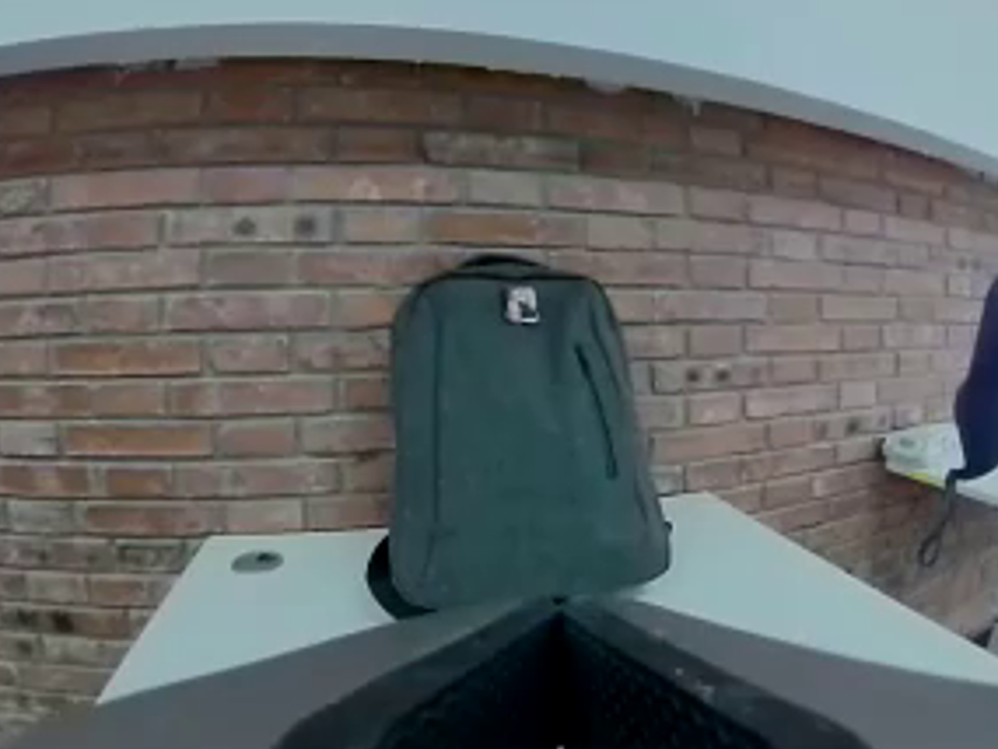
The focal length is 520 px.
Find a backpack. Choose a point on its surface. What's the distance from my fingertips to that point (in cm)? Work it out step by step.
Where the fingertips would meet: at (576, 588), depth ≈ 11.0 cm
Backpack: at (523, 481), depth ≈ 50.5 cm
Forward = object depth - fingertip depth = 50.5 - 11.0 = 39.5 cm
Right of the fingertips ≈ -2.4 cm
Down from the fingertips ≈ 7.8 cm
Total distance = √(forward² + right² + down²) = √(39.5² + (-2.4)² + 7.8²) = 40.3 cm
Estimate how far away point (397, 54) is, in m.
0.632
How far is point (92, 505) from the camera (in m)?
0.610
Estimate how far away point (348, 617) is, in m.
0.497
